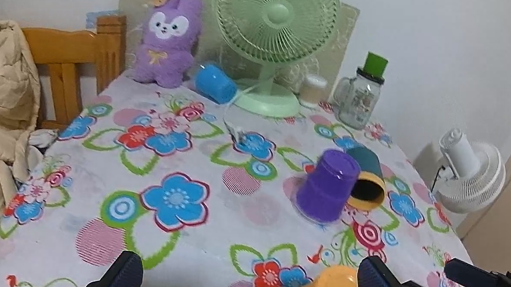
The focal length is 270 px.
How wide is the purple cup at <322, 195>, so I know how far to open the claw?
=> 5.9 cm
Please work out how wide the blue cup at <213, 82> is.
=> 6.2 cm
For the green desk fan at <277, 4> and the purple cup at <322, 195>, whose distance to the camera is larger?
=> The green desk fan
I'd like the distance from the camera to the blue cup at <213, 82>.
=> 51.0 cm
